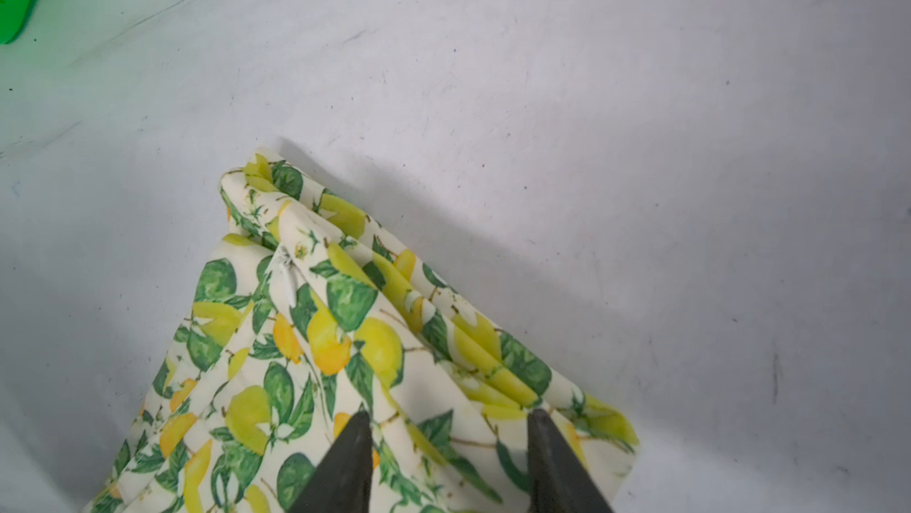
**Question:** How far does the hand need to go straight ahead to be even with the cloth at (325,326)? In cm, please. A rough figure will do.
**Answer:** It's 4 centimetres.

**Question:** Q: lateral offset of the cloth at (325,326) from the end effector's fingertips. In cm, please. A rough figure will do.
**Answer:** Roughly 4 centimetres to the left.

